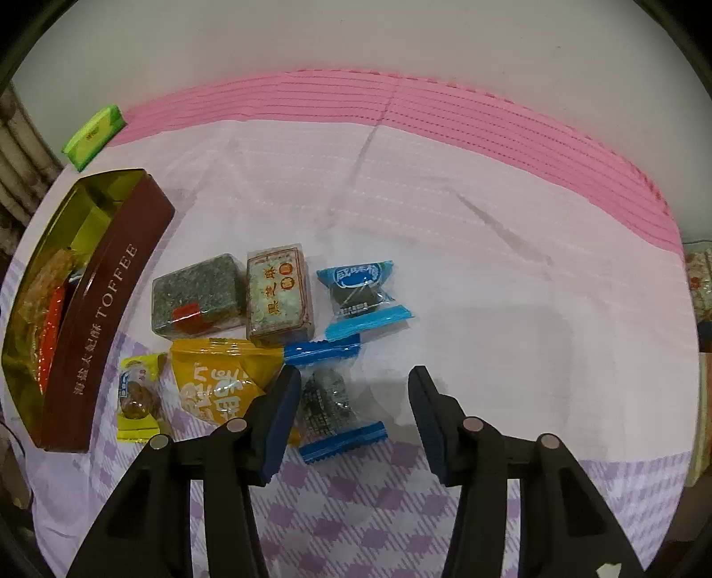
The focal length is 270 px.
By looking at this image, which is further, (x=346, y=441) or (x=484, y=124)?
(x=484, y=124)

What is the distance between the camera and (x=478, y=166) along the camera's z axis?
19.3 centimetres

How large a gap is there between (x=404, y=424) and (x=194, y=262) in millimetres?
169

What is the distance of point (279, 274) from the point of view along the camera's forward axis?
13.5 cm

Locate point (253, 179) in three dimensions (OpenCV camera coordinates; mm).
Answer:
(-80, -100, 193)

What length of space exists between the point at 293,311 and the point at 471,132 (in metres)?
0.24

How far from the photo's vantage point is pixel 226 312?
130mm

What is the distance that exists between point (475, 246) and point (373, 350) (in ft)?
0.31

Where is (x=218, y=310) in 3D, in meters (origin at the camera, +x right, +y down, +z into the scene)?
(-0.069, 0.002, 0.129)

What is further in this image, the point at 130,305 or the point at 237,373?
the point at 130,305

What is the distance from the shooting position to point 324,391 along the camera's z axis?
11.9cm

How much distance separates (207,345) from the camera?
0.388ft

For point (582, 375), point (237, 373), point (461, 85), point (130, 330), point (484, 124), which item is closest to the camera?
point (237, 373)

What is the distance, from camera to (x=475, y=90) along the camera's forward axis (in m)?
0.24

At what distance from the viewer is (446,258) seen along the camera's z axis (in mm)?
160

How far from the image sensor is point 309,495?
0.375 ft

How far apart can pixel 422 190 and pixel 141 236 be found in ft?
0.70
